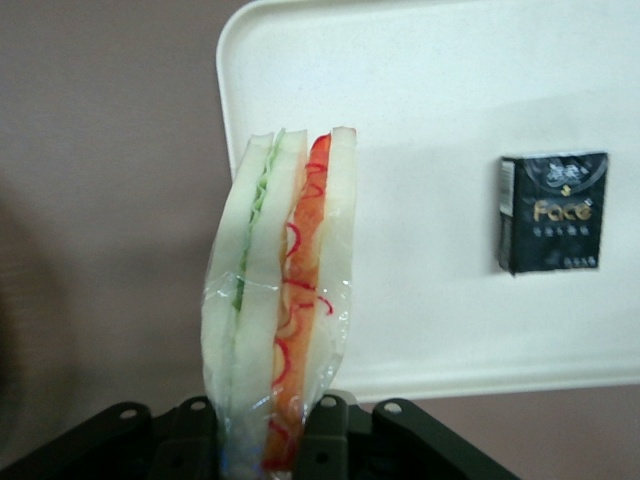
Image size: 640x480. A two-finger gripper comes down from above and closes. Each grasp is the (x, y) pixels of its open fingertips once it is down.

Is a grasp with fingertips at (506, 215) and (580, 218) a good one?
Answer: No

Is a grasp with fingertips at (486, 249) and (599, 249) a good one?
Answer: Yes

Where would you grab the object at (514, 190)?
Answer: [[475, 221], [612, 212]]

